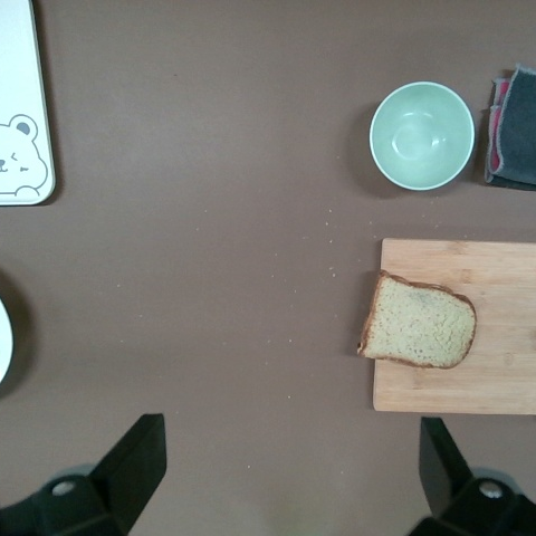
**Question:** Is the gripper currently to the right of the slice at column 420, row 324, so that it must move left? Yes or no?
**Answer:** No

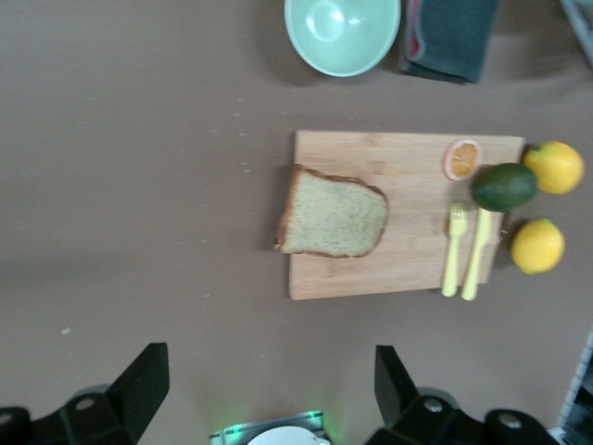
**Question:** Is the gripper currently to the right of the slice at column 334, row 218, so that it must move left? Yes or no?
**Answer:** No

